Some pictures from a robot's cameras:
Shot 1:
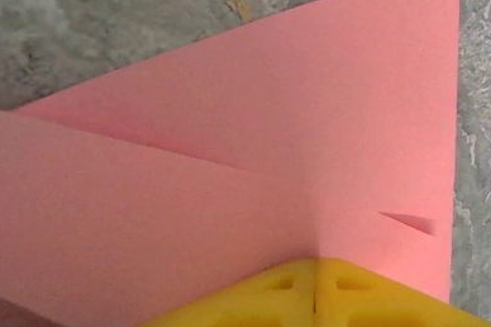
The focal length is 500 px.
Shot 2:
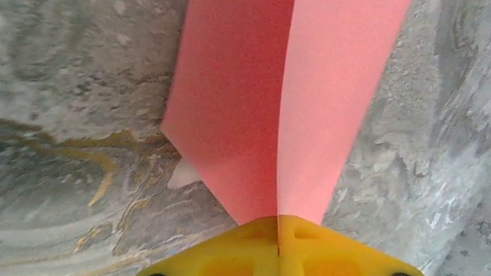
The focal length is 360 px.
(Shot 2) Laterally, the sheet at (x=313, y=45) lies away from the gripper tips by 0.01 meters right.
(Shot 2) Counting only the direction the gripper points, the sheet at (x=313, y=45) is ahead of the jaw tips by 0.04 meters.
